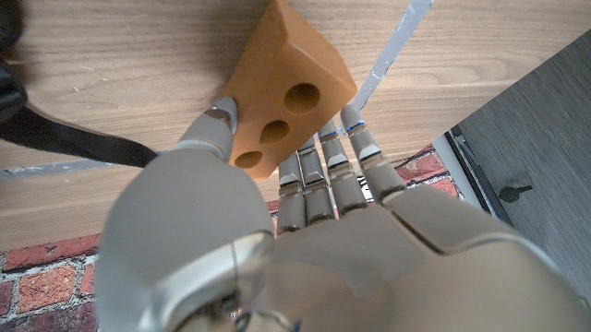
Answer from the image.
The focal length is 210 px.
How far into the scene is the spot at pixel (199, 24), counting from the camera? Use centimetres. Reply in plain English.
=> In this image, the depth of the spot at pixel (199, 24) is roughly 12.3 cm.
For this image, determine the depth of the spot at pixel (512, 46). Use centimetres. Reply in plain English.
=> The distance from the camera to the spot at pixel (512, 46) is 20.2 cm.
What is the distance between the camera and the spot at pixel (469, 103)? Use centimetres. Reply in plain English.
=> The spot at pixel (469, 103) appears at a camera distance of 28.5 cm.
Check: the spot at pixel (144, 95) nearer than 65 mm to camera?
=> Nope
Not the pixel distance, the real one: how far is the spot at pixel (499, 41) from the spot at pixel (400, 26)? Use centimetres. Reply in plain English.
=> As the crow flies, the spot at pixel (499, 41) to the spot at pixel (400, 26) is 11.8 cm.
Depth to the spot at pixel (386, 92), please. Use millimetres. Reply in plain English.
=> In this image, the depth of the spot at pixel (386, 92) is roughly 223 mm.
